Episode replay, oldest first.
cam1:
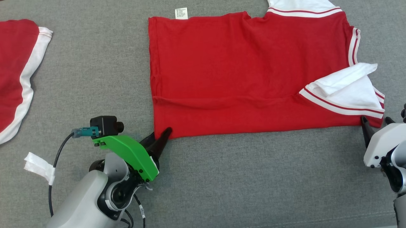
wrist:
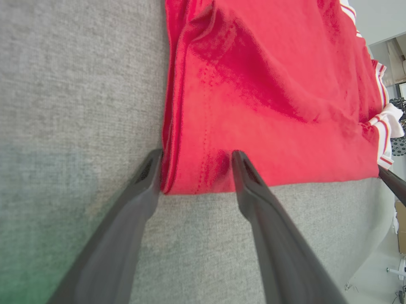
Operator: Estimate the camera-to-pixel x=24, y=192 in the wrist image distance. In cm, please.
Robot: It's 6 centimetres away.
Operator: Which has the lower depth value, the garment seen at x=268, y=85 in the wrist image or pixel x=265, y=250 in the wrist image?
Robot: Pixel x=265, y=250 in the wrist image sits closer.
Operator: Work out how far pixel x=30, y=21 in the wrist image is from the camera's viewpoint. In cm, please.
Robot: 6 centimetres.
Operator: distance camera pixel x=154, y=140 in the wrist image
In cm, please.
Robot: 9 centimetres or so.
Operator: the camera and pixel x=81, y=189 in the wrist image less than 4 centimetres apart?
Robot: nope
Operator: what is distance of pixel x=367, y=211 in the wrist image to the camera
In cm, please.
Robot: 30 centimetres.
